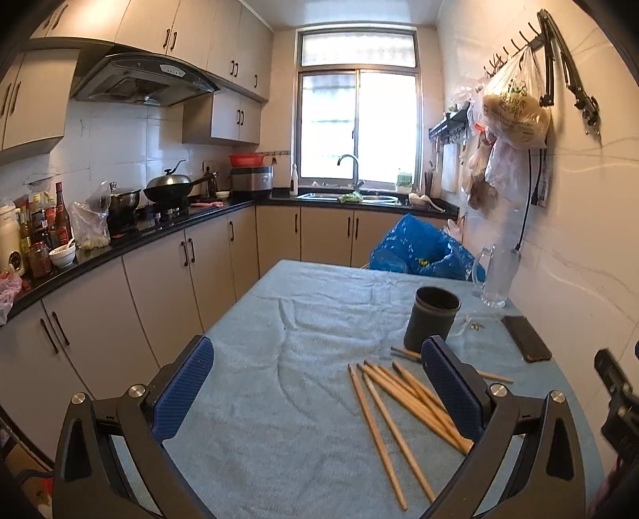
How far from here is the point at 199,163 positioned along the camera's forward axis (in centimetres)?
173.2

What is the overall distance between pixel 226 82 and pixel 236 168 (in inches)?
26.81

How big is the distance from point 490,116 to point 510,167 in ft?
0.692

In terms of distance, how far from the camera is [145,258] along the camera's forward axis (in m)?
0.836

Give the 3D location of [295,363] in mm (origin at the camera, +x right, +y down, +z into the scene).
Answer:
(-35, 151, 358)

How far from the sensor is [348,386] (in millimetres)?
317

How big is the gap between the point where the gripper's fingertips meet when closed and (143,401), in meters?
0.094

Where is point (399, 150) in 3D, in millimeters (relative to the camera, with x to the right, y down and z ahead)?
(718, -1021, 1917)

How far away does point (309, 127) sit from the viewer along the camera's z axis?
205.8 cm

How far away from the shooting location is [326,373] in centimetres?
34.2

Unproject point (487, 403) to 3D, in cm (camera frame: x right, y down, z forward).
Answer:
(5.5, 4.5, 5.6)

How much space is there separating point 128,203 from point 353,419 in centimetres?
118.7

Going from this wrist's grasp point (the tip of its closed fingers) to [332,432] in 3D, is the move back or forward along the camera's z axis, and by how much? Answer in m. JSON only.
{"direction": "forward", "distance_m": 0.115}

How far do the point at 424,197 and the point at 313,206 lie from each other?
0.758m

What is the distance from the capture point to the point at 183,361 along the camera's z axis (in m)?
0.082

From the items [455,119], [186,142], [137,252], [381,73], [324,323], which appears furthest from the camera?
[381,73]

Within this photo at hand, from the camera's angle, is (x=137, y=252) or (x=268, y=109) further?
(x=268, y=109)

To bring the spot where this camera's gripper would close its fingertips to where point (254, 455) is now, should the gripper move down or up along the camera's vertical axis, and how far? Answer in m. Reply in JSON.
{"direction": "down", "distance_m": 0.176}

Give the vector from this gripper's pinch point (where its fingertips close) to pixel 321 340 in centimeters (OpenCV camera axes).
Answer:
(0.6, 9.4, 28.5)

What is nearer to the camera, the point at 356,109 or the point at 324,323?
the point at 324,323

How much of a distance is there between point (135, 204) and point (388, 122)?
2.017 meters

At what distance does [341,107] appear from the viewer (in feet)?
6.301

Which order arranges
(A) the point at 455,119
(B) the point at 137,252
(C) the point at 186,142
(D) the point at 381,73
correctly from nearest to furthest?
(B) the point at 137,252, (A) the point at 455,119, (C) the point at 186,142, (D) the point at 381,73

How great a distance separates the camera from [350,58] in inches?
66.97

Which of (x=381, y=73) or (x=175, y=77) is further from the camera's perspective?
(x=381, y=73)

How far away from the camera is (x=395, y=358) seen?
0.371 metres

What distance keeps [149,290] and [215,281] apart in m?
0.518
